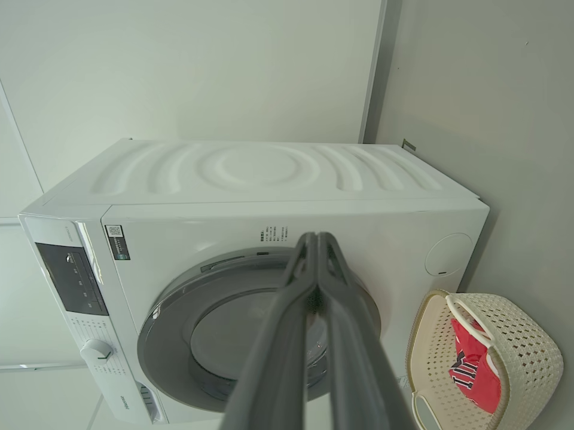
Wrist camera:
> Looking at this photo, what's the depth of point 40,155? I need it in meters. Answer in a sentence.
The estimated depth of point 40,155 from the camera is 1.037 m.
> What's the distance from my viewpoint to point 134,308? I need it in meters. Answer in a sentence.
Point 134,308 has a depth from the camera of 0.541 m.
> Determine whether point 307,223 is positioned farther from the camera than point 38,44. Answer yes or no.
no
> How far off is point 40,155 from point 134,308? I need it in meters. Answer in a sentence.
Point 40,155 lies at a distance from point 134,308 of about 0.833 m.
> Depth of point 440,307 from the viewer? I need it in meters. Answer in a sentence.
Point 440,307 appears at a camera distance of 0.542 m.
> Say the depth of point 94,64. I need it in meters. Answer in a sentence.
Point 94,64 appears at a camera distance of 0.929 m.
